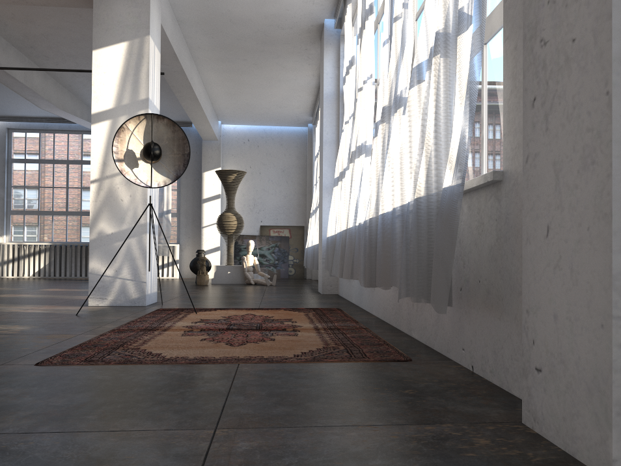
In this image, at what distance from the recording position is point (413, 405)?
6.47ft

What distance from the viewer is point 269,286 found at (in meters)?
10.5

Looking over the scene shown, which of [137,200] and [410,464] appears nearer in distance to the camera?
[410,464]

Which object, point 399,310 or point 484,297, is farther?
point 399,310

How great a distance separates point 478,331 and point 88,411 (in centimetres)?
160

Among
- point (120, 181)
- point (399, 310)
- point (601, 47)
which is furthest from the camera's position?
point (120, 181)

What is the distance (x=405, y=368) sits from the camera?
2658 millimetres

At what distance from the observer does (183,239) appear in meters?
15.0

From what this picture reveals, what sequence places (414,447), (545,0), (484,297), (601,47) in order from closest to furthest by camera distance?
1. (601,47)
2. (414,447)
3. (545,0)
4. (484,297)

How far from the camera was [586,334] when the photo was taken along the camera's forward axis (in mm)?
1395

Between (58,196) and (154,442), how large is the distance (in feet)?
48.0

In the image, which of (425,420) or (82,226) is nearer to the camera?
(425,420)

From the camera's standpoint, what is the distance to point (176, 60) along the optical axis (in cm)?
881

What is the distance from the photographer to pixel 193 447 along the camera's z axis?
5.04 feet

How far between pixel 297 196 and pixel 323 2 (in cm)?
770

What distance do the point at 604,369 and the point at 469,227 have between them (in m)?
1.38

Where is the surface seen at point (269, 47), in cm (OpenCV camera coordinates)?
(-67, -303, 957)

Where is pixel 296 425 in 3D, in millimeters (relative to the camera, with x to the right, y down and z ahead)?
(-42, 583, 1730)

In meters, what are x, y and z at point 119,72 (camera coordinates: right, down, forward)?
(-2.02, -1.70, 6.24)

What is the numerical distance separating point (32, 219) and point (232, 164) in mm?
5168

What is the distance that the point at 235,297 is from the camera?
7496 mm

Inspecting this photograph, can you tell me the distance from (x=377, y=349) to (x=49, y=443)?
6.35ft

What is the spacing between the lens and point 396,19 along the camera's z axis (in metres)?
4.13
